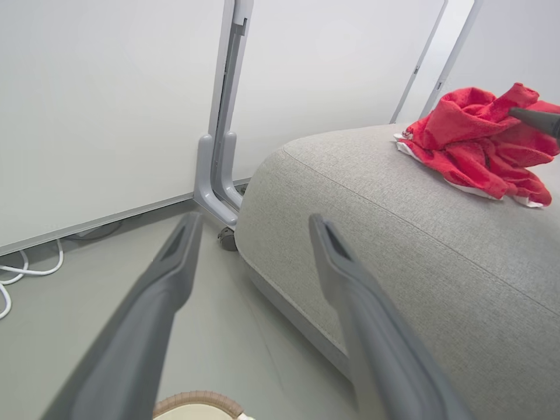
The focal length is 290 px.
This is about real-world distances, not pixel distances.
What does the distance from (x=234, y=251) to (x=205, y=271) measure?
0.328ft

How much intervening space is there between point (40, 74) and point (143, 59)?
164mm

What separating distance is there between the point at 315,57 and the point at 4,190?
79.2 cm

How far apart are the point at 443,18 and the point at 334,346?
1.403 meters

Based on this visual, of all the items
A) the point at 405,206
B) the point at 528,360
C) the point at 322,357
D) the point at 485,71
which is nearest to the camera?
the point at 528,360

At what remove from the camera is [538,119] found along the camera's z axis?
34.4 cm

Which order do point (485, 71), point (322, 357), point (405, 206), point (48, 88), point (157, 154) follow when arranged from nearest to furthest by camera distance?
point (405, 206)
point (48, 88)
point (322, 357)
point (157, 154)
point (485, 71)

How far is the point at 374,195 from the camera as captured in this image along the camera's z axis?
0.382 m

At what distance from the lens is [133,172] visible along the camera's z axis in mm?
593

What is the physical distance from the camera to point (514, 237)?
1.099 ft

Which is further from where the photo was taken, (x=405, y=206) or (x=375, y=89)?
(x=375, y=89)

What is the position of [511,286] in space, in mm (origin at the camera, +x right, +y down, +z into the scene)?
(236, 78, 296)

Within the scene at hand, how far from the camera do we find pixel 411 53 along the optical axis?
1.213 m

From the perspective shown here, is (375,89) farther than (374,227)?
Yes

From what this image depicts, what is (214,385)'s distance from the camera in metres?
0.459

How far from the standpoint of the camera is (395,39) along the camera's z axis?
1.067m

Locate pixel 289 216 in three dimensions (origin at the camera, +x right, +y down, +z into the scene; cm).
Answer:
(1.5, 1.0, 43.9)

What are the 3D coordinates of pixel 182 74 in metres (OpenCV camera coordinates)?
(-0.197, -0.275, 0.556)

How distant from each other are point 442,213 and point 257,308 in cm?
40.5

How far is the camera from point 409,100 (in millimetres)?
1371

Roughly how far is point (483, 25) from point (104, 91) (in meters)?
1.391

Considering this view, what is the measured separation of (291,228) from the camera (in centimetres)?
43.9

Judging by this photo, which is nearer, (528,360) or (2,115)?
(528,360)
